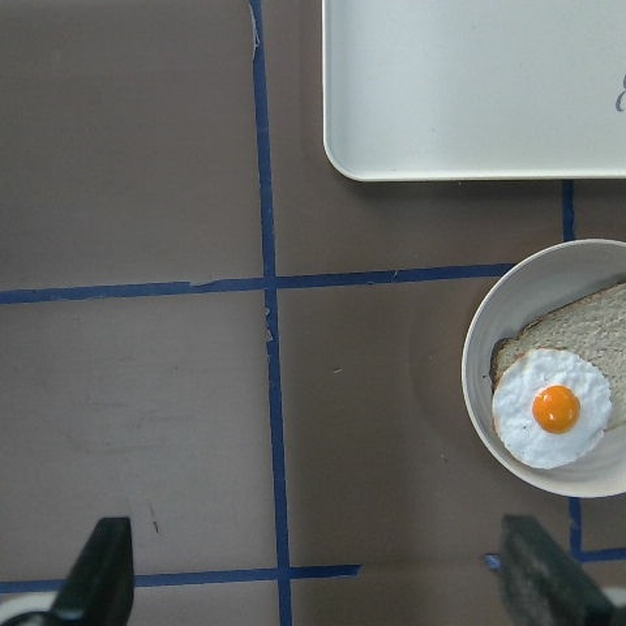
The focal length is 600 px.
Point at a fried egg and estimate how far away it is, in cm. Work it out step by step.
Pixel: (552, 398)
Endpoints: (523, 462), (577, 355)
Apparent span = sqrt((577 - 523)^2 + (462 - 355)^2) = 120 px
Physical span: about 9.2 cm
Distance = focal length * physical span / apparent span = 600 * 9.2 / 120 = 46.0 cm
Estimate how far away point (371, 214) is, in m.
0.48
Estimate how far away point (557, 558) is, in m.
0.12
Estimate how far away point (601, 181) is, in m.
0.48
